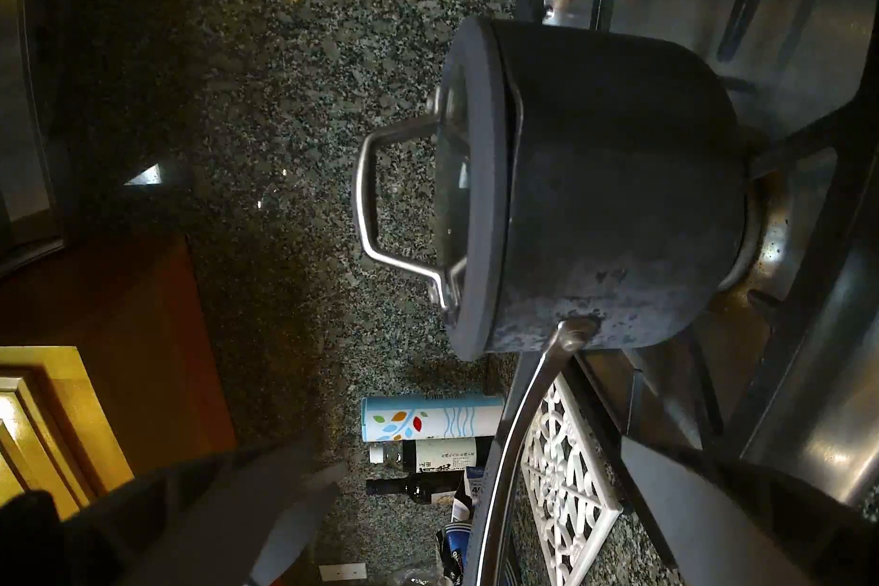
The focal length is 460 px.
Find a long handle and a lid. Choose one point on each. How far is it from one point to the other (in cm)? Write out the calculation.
Long handle: at (484, 555), depth ≈ 19.4 cm
Lid: at (471, 104), depth ≈ 15.3 cm
Offset across the image ≈ 17.5 cm
Depth offset = 19.4 - 15.3 = 4.1 cm
Distance = sqrt(offset across the image^2 + depth offset^2) = sqrt(17.5^2 + 4.1^2) = 18.0 cm
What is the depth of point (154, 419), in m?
0.522
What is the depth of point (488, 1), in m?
0.523
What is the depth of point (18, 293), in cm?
45.1
